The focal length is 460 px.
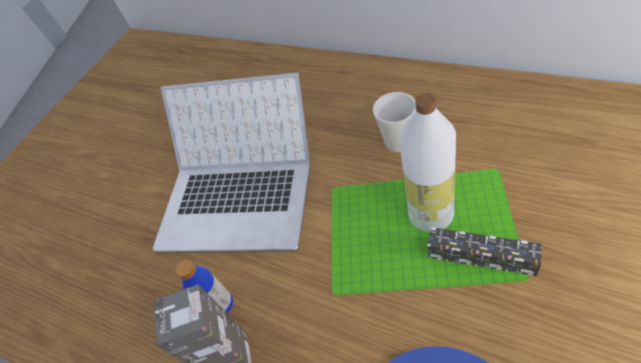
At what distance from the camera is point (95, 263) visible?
3.377ft

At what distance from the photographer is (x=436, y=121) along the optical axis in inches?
27.16

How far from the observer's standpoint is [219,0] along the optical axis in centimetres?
134.2

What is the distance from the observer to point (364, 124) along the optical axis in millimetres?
1102

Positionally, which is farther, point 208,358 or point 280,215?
point 280,215

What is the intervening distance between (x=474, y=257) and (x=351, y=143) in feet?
1.311

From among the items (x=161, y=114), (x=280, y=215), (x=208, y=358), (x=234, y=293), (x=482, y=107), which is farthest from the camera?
(x=161, y=114)

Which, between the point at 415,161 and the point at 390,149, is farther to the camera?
the point at 390,149

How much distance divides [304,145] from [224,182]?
0.678ft

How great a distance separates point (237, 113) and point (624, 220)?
80.0cm

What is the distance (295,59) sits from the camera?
1.308 metres

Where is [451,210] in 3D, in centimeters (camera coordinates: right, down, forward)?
(24.7, 5.5, 86.5)

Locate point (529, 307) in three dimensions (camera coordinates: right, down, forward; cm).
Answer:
(35.2, 21.2, 77.3)

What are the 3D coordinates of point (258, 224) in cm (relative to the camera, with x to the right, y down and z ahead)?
(-13.3, 9.1, 98.2)

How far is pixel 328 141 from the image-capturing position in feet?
3.590

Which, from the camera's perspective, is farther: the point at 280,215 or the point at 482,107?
the point at 482,107

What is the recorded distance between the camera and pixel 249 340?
33.27 inches

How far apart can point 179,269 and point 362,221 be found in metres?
0.369

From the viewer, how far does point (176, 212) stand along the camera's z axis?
105.0 centimetres

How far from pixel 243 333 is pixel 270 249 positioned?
176mm

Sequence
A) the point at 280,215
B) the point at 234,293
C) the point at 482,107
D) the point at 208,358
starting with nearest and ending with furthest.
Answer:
the point at 208,358, the point at 234,293, the point at 280,215, the point at 482,107

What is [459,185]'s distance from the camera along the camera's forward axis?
941 millimetres

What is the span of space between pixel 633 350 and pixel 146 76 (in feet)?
4.501
